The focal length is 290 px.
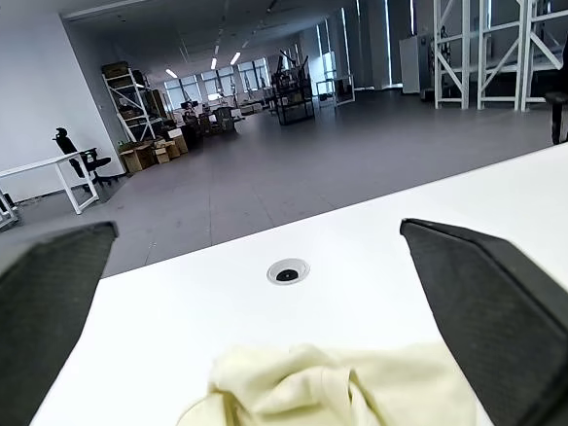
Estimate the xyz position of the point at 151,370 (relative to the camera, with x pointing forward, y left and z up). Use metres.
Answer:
(0.319, 0.147, -0.174)

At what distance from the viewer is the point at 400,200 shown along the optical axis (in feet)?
1.857

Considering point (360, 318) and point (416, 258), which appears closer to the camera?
point (416, 258)

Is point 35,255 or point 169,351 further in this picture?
point 169,351

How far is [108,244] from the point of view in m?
0.091

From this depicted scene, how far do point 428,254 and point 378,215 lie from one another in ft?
1.526

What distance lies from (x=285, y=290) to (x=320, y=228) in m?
0.174

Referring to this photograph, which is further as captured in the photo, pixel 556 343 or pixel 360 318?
pixel 360 318

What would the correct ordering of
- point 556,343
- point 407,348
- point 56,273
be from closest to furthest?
point 556,343 < point 56,273 < point 407,348

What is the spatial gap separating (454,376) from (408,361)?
0.035m

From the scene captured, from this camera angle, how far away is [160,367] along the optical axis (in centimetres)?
31.9

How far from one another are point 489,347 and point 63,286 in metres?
0.096

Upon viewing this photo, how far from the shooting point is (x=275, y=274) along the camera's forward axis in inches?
17.07

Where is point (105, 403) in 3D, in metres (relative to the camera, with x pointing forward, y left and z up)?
(0.290, 0.181, -0.193)

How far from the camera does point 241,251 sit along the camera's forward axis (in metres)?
0.522

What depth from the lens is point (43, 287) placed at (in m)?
0.062

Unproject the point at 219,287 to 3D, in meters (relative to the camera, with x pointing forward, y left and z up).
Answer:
(0.438, 0.098, -0.112)

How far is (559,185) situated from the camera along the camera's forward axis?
1.557 ft

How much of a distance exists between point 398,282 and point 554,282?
1.063ft

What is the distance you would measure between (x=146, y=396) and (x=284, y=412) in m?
0.148

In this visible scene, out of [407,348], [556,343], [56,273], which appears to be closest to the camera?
[556,343]

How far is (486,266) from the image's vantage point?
0.061 metres

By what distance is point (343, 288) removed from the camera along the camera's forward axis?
0.370 meters
